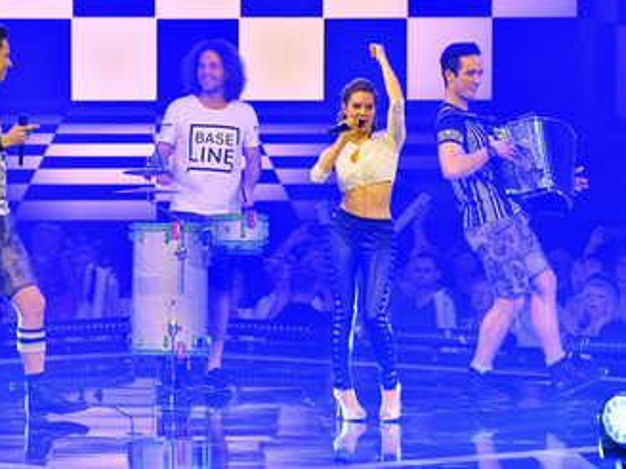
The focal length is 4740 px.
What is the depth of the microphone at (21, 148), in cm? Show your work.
Edges: (25, 114), (18, 166)
Actual size parallel to the image plane ≈ 24.2 cm
Size in the image = √((25 − 18)² + (166 − 114)²) = 52 px
Depth = focal length × actual size ÷ size in the image = 4740 × 24.2 ÷ 52 = 2205.9 cm
